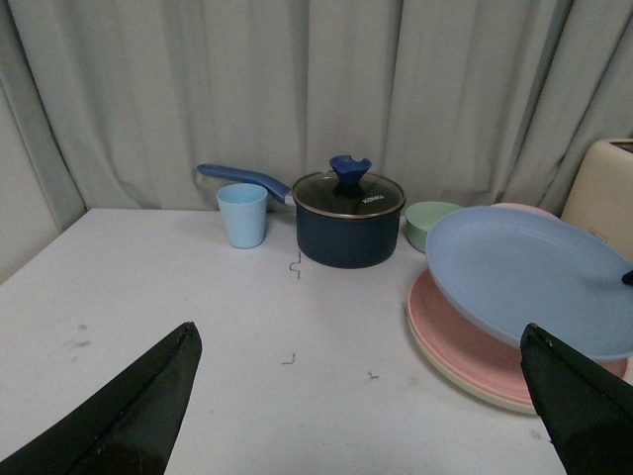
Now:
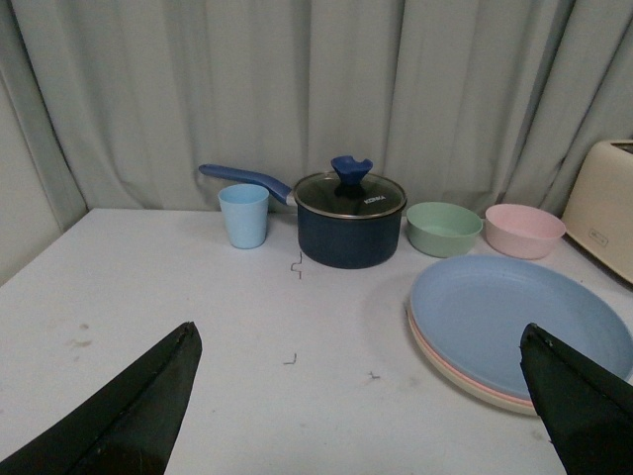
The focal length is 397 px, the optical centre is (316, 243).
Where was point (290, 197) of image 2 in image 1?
[288, 196]
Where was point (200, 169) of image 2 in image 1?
[198, 169]
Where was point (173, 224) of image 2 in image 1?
[172, 223]
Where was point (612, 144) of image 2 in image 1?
[611, 143]
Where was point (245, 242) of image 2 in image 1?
[244, 242]
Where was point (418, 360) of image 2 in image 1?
[417, 360]
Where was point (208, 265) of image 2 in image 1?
[206, 265]
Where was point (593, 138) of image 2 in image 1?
[592, 136]
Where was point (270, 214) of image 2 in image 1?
[269, 213]
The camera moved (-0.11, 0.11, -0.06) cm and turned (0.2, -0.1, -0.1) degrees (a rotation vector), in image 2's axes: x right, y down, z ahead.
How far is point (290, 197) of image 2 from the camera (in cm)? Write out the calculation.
Same point in image 1: (288, 196)
Lens distortion: small
Without the rotation = (288, 196) rotated by (-0.2, 0.1, 0.1) degrees = (289, 197)
Disparity in x = 289 − 290 = -1 px, too small to triangulate
Estimated depth ≈ 61.7 cm
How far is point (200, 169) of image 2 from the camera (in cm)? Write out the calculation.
Same point in image 1: (198, 169)
Lens distortion: small
Without the rotation = (198, 169) rotated by (-0.2, 0.1, 0.1) degrees = (199, 170)
Disparity in x = 199 − 200 = -1 px, too small to triangulate
Estimated depth ≈ 65.5 cm
